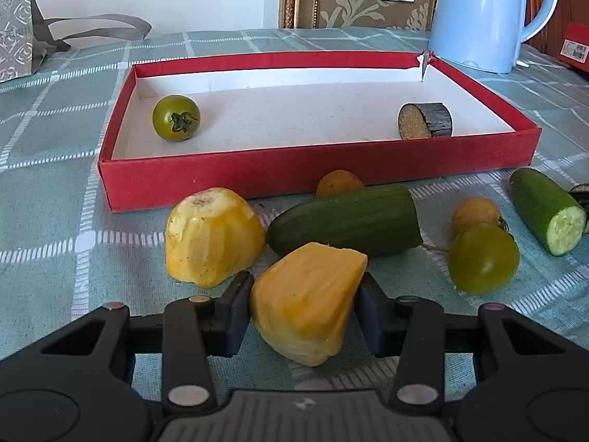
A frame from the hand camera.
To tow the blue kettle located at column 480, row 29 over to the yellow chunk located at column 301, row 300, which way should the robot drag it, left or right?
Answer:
left
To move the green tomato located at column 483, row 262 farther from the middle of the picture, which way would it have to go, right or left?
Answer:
right
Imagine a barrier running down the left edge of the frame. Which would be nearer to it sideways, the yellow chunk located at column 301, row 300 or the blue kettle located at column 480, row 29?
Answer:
the yellow chunk
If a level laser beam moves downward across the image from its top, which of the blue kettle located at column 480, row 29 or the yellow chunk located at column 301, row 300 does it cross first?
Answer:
the blue kettle
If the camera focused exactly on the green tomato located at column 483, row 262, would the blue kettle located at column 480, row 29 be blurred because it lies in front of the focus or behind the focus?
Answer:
behind the focus
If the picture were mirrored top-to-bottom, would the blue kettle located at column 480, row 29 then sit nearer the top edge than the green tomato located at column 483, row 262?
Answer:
no
